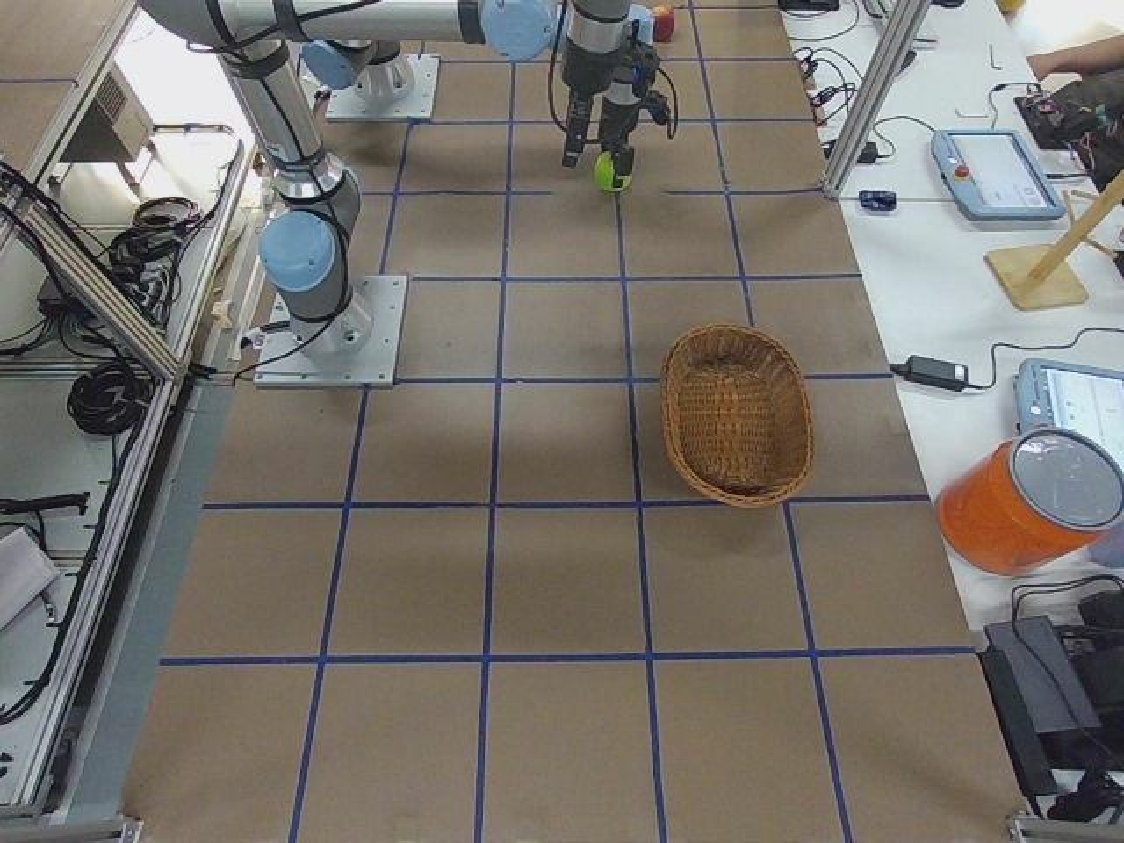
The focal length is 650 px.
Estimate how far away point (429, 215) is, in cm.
139.1
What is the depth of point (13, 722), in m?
1.504
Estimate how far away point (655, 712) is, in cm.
91.0
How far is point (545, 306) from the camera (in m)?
1.268
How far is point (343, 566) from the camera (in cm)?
101.6
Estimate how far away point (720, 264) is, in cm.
131.6
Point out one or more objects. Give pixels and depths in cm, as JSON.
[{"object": "aluminium frame post", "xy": [900, 39], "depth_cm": 110.2}, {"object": "woven wicker basket", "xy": [738, 410], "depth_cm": 112.9}, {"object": "blue teach pendant", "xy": [987, 174], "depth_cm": 152.4}, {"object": "orange plastic bucket", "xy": [1037, 497], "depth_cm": 92.2}, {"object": "wooden stand", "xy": [1037, 276], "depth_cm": 136.7}, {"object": "black power adapter", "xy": [935, 373], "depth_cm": 125.4}]
